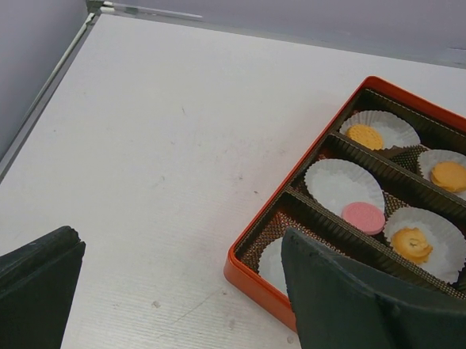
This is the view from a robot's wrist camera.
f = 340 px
Which way would you flick the paper cup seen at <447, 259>, left or right from the camera's view, to shrink its gap to the pink cookie seen at <360, 213>?

left

Say someone nudges the paper cup straight toward the middle of the picture. Would it slide left or right?

left

Sorting the image centre and the pink cookie seen at <360, 213> by x ascending, which comes first, the object or the centre?

the centre

Starting a slow downward pan at the top of the picture, which would a viewer see before the other: the yellow cookie seen at <360, 132> or the pink cookie seen at <360, 213>?

the yellow cookie

Reading the photo left to right like a line of English text, do you come to the orange box seen at <444, 130> before or after the photo's centre?

after

